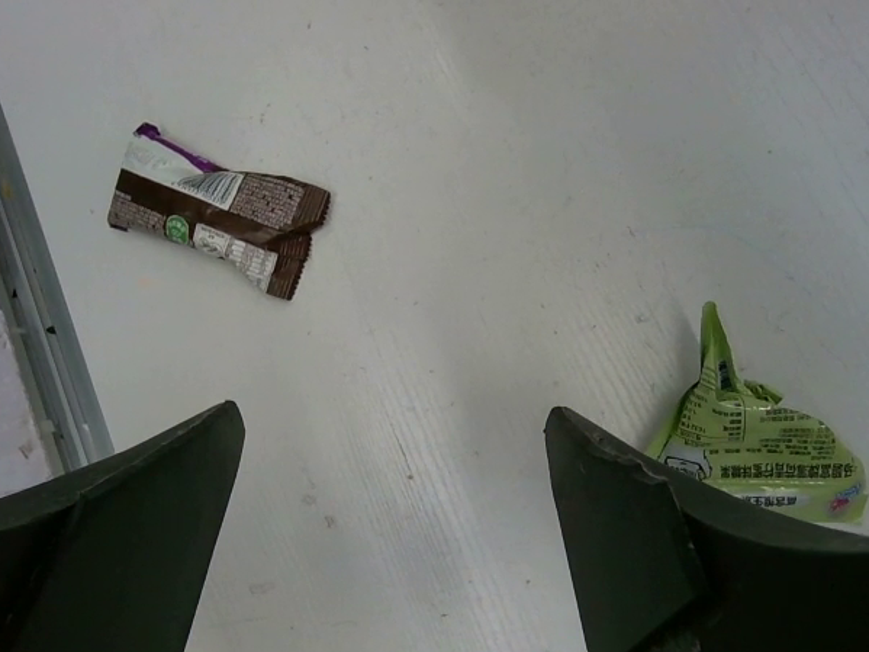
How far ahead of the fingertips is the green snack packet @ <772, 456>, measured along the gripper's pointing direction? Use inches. 1.1 inches
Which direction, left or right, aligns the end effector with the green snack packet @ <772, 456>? right
